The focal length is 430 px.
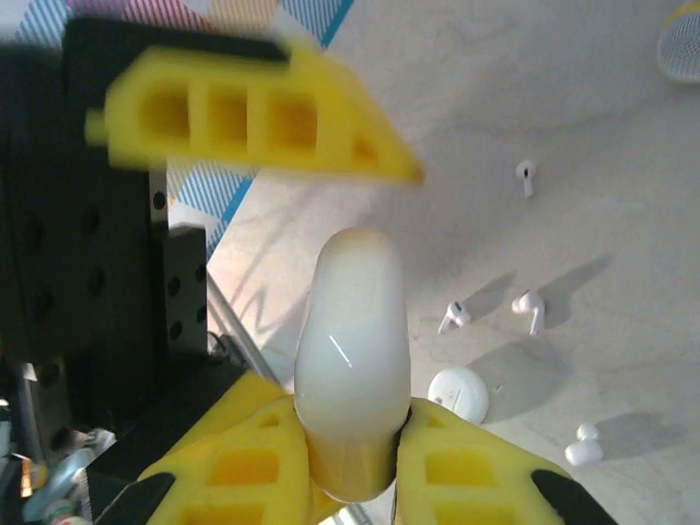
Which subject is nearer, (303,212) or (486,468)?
(486,468)

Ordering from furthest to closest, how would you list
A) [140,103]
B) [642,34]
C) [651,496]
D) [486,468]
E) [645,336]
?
[642,34] > [645,336] > [651,496] > [140,103] > [486,468]

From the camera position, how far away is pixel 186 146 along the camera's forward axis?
0.289 ft

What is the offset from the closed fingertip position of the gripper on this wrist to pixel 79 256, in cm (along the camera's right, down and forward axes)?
(-6.9, -3.7, 1.6)

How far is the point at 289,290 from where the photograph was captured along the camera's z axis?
551mm

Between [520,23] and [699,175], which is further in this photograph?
[520,23]

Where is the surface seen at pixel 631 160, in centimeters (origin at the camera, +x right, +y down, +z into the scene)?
(21.3, -7.7, 31.7)

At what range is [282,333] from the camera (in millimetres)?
534

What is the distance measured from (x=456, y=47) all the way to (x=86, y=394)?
1.625ft

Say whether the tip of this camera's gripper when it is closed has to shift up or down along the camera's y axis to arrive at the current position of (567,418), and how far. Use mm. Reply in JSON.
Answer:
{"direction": "down", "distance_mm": 72}

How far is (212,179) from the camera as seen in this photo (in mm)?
728

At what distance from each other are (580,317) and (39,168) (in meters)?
0.326

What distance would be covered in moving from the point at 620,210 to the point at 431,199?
0.171 metres

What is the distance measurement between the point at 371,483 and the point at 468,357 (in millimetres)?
300

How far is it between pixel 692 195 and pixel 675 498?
190 millimetres

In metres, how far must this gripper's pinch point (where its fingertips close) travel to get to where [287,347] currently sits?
0.438

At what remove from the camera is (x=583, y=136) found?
0.347 metres

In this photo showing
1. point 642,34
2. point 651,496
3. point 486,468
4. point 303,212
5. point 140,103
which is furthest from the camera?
point 303,212

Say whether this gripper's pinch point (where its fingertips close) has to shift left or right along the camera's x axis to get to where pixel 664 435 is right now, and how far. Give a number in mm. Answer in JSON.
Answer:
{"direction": "right", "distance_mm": 192}

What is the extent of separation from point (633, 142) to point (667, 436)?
0.677 ft

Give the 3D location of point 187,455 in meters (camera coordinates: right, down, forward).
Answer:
(-0.025, 0.031, 0.068)

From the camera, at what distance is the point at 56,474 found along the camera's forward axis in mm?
745

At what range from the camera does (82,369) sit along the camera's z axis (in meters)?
0.116

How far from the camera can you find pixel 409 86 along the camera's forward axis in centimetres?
51.1

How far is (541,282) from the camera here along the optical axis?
1.102ft

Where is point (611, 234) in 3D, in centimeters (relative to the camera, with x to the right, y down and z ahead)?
(19.5, -2.1, 31.1)

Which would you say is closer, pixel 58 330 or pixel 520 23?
pixel 58 330
